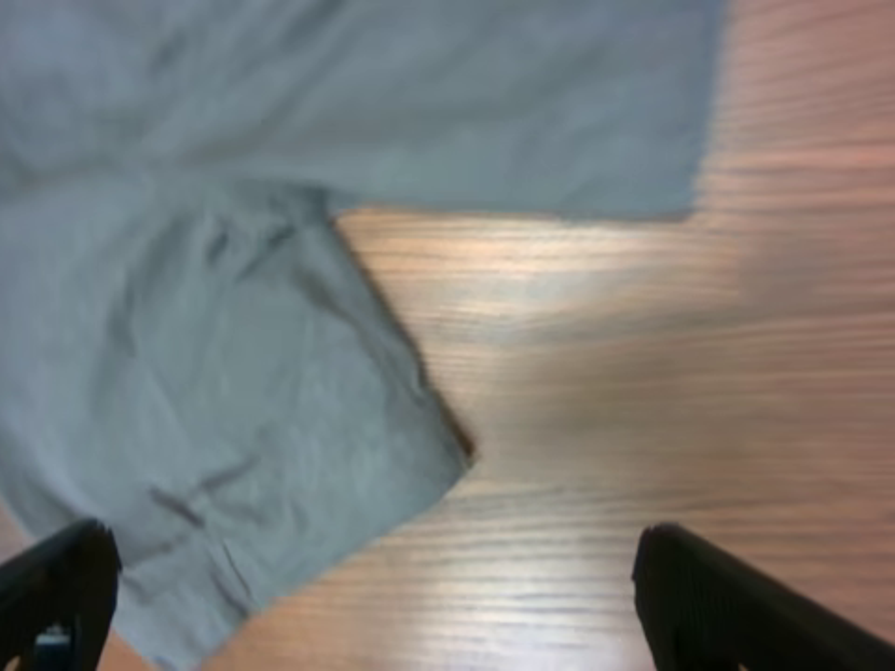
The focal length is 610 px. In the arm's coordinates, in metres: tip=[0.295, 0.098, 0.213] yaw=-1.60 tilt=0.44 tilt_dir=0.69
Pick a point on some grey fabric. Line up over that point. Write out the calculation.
Grey fabric: at (71, 161)
Spot straight below the gripper: (511, 358)
Gap right in the picture ~ -0.281 m
Gap up in the picture ~ 0.116 m
Picture right, in the arm's axes = (cos(yaw), sin(yaw)) = (cos(-1.60), sin(-1.60)) = (-0.029, -1.000)
Picture up, in the arm's axes = (-sin(yaw), cos(yaw)) = (1.000, -0.029)
Move = gap right * picture right + gap up * picture up = -0.281 * (-0.029, -1.000) + 0.116 * (1.000, -0.029) = (0.124, 0.278) m
Target = tip + move = (0.295, 0.098) + (0.124, 0.278) = (0.419, 0.376) m
Length of the move = sqrt(0.124**2 + 0.278**2) = 0.304 m
Already lined up (within 0.02 m)? 0.304 >= 0.02, so no
